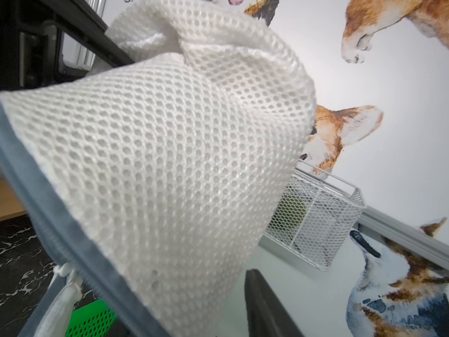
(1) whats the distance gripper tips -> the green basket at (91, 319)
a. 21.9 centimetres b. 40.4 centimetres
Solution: b
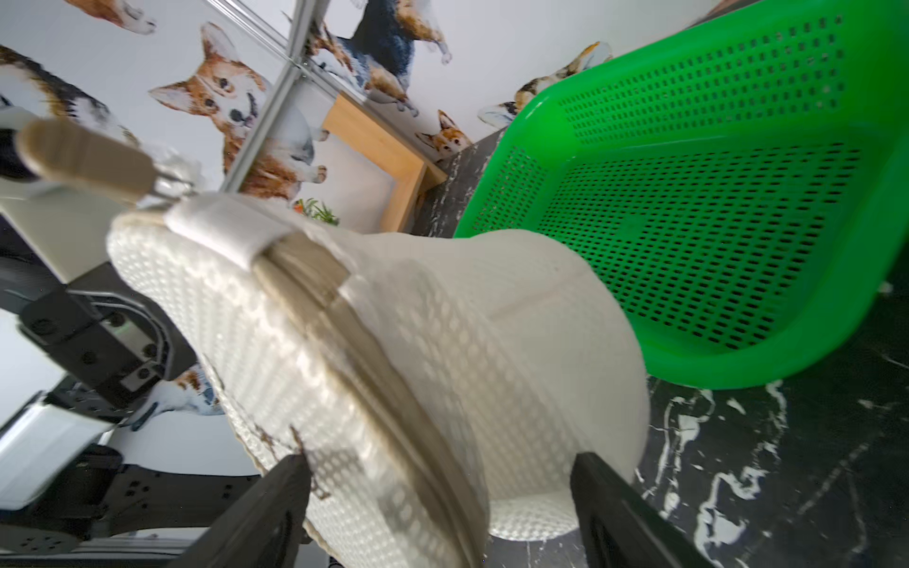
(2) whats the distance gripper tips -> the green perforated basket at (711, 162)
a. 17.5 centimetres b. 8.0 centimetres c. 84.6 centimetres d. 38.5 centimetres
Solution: d
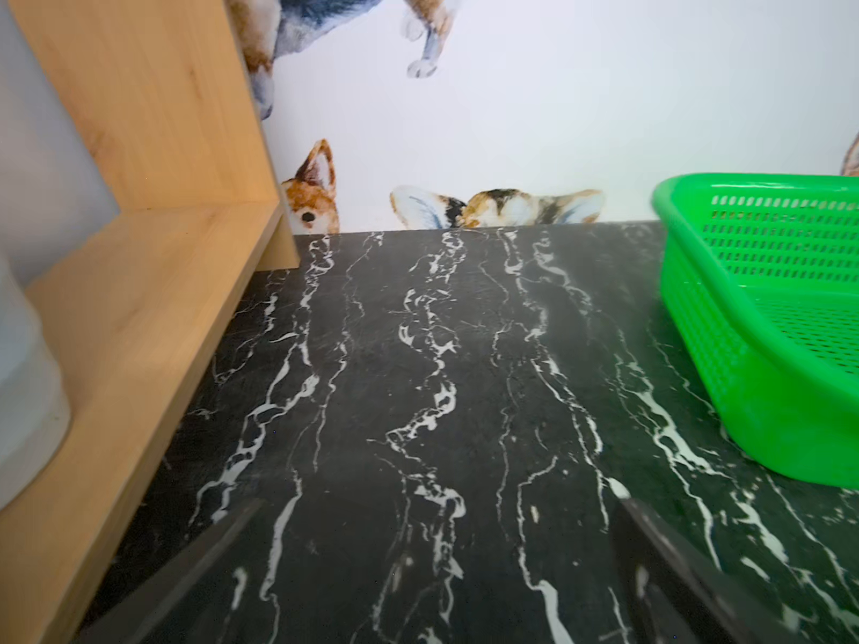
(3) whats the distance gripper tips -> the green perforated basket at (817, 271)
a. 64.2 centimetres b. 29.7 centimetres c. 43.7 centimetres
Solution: c
